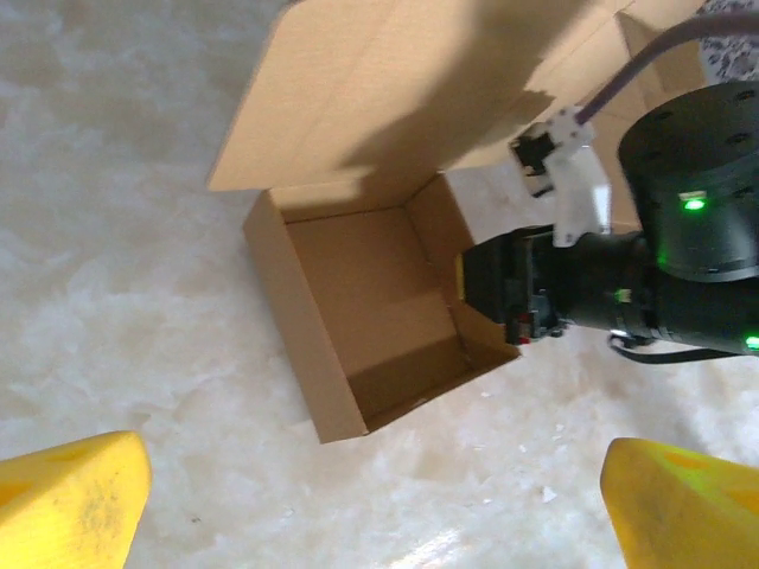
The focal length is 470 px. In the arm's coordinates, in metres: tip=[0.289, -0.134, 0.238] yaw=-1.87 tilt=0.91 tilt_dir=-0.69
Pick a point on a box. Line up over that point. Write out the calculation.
Box: at (375, 95)
Spot straight below the gripper: (209, 461)
Gap right in the image ≈ 0.029 m
Gap up in the image ≈ 0.157 m
Image right, in the arm's axes = (cos(yaw), sin(yaw)) = (cos(-1.87), sin(-1.87)) = (-0.295, -0.956)
Image up, in the arm's axes = (-sin(yaw), cos(yaw)) = (0.956, -0.295)
Move = gap right * image right + gap up * image up = 0.029 * (-0.295, -0.956) + 0.157 * (0.956, -0.295) = (0.142, -0.074) m
Target = tip + move = (0.289, -0.134) + (0.142, -0.074) = (0.431, -0.208) m
Length of the move = sqrt(0.142^2 + (-0.074)^2) = 0.160 m
Lined up before the move (within 0.02 m)? 0.160 >= 0.02, so no
